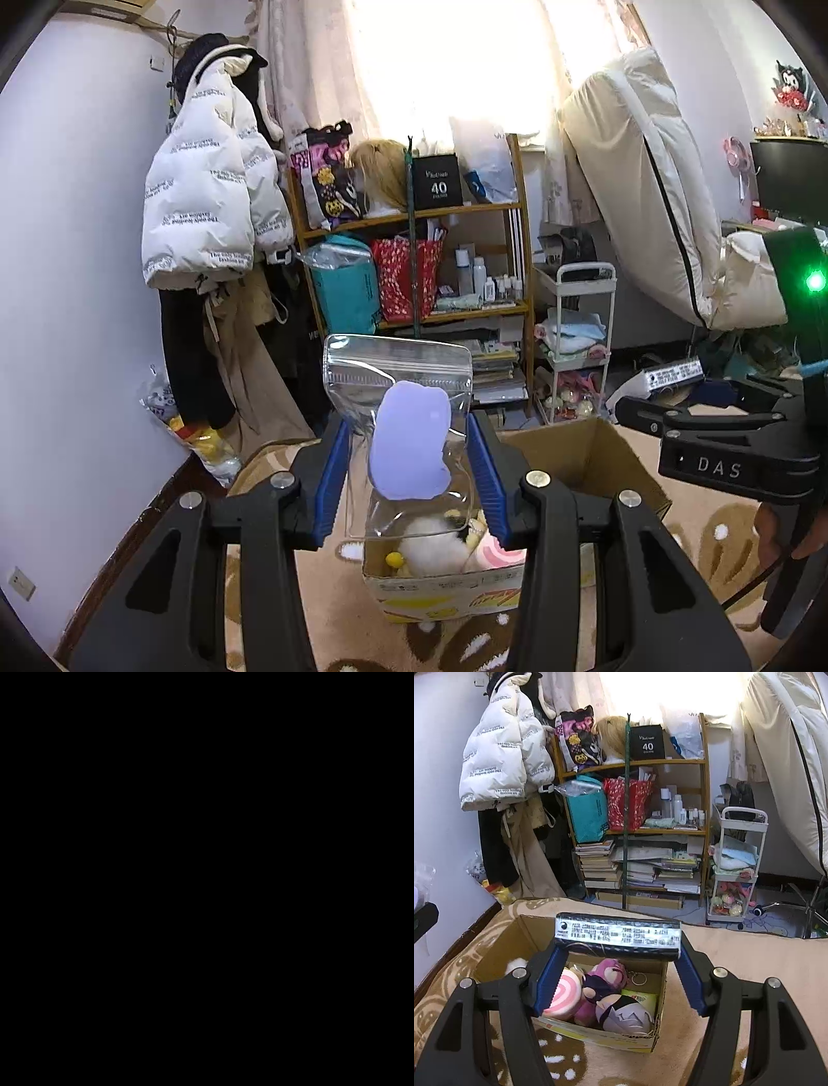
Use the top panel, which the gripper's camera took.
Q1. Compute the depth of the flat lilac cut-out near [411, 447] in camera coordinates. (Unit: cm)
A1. 11.2

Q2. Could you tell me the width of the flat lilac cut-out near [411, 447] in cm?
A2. 2.7

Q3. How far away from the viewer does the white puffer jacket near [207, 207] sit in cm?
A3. 56.4

